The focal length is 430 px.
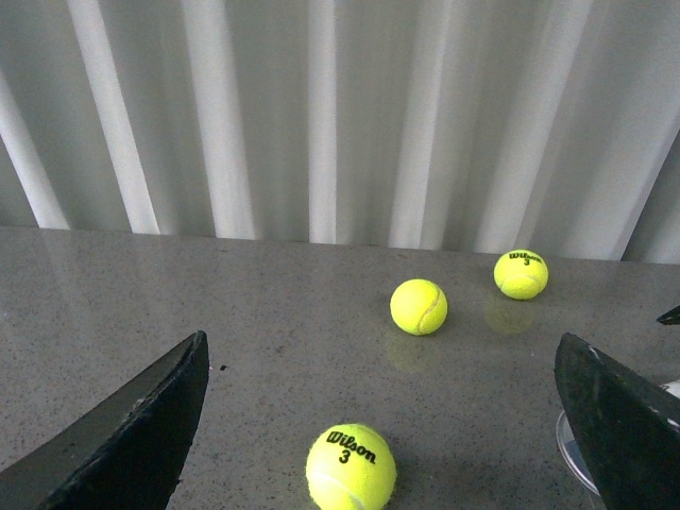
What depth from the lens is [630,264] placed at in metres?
0.676

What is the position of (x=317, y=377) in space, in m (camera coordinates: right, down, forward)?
(-0.023, 0.122, 0.445)

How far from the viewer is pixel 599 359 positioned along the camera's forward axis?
3.43 inches

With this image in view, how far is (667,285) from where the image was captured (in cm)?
62.6

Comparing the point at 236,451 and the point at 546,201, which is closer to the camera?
the point at 236,451

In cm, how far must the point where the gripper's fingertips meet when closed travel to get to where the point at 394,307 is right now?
40.2

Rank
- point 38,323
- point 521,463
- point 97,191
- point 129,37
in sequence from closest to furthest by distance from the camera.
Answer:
1. point 521,463
2. point 38,323
3. point 129,37
4. point 97,191

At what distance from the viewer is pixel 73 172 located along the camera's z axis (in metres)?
0.686

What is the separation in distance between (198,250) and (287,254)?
141 mm

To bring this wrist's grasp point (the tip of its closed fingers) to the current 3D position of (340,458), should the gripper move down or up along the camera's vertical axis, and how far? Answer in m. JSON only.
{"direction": "down", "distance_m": 0.120}

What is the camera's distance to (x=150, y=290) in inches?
22.42

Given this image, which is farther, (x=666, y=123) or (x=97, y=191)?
(x=97, y=191)

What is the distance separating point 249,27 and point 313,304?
0.363 metres

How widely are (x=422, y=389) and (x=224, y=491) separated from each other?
20.9cm

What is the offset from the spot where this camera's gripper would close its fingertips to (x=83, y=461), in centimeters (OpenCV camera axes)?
(-4.6, 0.8, -4.0)

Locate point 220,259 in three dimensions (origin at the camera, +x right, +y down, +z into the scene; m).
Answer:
(-0.180, -0.002, 0.643)

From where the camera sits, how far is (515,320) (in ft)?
1.772

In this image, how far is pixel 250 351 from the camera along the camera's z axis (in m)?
0.475

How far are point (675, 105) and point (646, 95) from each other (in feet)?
0.125

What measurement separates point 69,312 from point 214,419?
26.7 centimetres

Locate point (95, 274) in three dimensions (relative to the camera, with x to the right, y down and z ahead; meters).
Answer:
(-0.347, 0.019, 0.599)

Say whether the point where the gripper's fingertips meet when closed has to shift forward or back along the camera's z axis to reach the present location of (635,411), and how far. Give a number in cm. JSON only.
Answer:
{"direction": "back", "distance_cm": 2.6}

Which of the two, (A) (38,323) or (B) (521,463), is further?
(A) (38,323)

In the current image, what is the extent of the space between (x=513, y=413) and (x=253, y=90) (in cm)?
50.6

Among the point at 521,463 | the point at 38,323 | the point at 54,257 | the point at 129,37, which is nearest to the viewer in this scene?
the point at 521,463

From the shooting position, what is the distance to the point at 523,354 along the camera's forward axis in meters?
0.485

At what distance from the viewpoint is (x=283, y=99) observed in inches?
23.06
